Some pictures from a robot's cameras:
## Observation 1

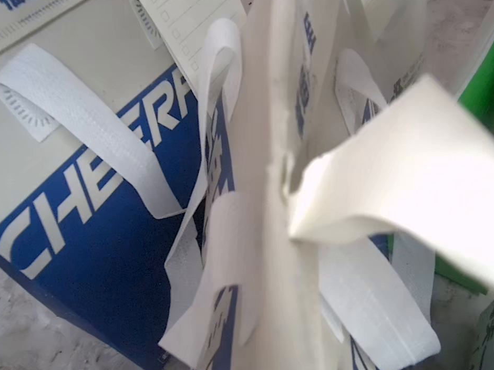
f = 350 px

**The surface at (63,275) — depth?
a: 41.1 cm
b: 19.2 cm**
b

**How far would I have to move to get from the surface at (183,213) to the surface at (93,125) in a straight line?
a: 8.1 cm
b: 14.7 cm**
a

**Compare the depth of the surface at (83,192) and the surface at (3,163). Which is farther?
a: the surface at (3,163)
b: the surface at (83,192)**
b

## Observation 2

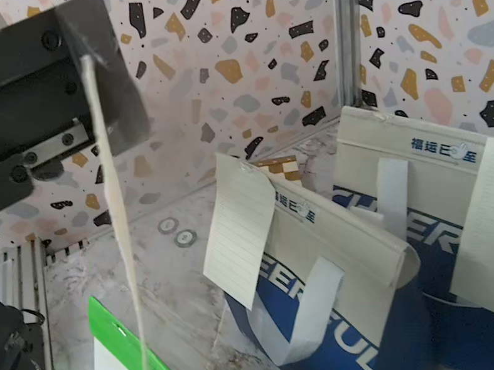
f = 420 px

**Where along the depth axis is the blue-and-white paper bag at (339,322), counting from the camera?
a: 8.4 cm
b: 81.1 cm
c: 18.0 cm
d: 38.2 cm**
d

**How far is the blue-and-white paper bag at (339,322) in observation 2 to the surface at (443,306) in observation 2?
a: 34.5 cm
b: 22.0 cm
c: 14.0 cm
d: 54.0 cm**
c

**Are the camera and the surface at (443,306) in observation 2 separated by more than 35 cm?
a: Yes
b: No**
a

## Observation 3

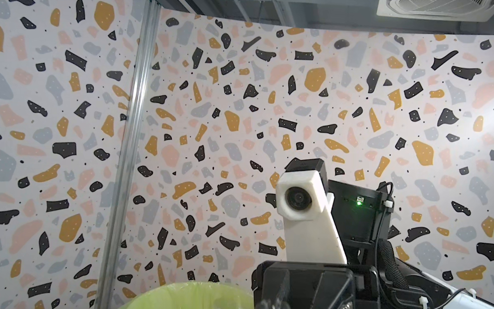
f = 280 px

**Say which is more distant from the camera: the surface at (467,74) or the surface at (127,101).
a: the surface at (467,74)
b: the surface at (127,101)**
b

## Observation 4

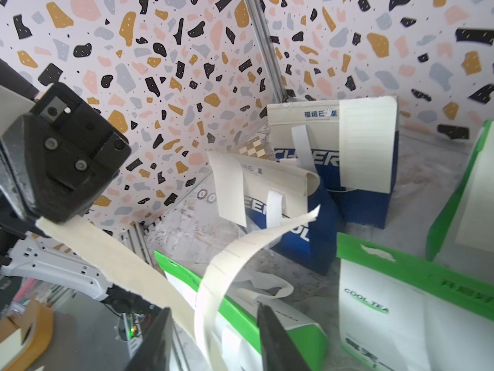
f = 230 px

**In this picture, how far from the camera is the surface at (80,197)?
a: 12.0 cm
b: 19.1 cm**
a

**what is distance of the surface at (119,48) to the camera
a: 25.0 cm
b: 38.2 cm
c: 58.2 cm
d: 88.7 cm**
c

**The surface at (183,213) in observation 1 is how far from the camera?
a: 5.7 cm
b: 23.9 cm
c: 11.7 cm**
b

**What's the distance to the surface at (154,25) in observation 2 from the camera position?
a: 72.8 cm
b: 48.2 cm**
a

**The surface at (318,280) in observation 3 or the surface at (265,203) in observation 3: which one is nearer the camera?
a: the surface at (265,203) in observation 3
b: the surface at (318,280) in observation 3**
b

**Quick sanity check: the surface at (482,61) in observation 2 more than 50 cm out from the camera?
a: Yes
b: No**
a

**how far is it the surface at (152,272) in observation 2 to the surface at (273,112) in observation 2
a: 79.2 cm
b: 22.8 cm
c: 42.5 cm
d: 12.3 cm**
c

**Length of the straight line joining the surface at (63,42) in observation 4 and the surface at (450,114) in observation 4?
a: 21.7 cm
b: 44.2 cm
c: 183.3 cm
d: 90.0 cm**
d

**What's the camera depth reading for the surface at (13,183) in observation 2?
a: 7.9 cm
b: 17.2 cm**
b

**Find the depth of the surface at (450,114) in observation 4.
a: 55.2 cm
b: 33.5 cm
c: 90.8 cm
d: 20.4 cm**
a

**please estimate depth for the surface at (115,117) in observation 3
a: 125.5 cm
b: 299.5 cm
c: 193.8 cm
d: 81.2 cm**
d

